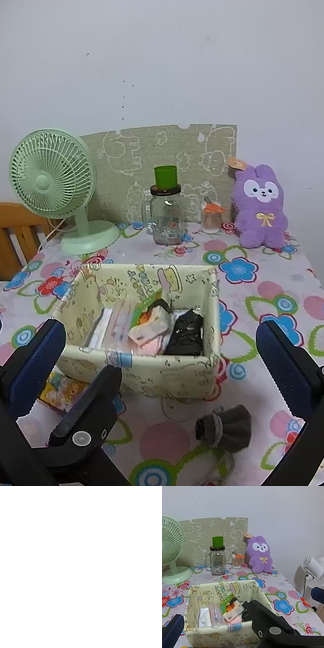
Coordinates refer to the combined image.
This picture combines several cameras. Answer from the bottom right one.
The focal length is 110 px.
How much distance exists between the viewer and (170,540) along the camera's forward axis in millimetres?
352

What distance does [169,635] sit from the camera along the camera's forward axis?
0.061 m

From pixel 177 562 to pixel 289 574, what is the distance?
0.823 m

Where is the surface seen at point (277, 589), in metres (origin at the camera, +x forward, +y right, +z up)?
(0.469, 0.152, -0.095)

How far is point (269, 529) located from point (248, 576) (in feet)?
1.126

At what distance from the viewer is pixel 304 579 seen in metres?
0.939

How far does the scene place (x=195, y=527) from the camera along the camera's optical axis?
0.561 metres

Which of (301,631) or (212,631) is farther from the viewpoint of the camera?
(301,631)

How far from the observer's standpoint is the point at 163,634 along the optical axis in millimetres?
58

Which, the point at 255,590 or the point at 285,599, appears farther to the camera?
the point at 285,599

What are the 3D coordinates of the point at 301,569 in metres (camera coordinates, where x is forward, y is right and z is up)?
(0.878, 0.508, -0.003)

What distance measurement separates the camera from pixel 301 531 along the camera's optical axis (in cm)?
73.5

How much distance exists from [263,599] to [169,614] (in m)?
0.307

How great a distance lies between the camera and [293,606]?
0.377 metres

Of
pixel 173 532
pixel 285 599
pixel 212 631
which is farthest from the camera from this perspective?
pixel 285 599

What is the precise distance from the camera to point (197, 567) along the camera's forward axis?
0.630 metres

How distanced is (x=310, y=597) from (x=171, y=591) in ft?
4.371

